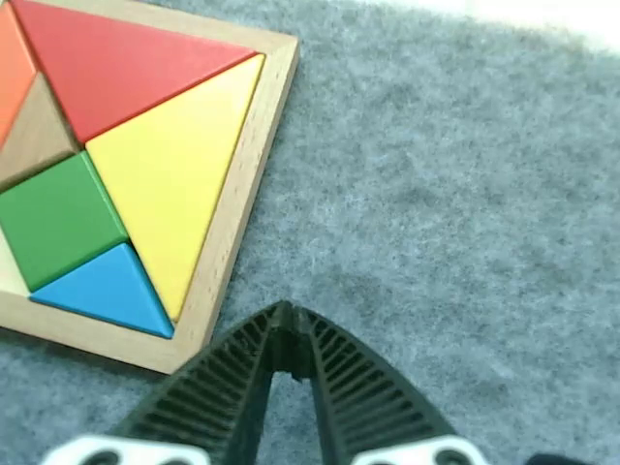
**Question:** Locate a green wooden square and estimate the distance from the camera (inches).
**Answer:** column 59, row 219, 5 inches

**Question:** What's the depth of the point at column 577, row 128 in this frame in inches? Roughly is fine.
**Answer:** Around 6 inches.

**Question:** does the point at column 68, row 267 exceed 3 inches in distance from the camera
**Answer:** yep

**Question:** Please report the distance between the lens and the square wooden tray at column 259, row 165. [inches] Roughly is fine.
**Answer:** About 6 inches.

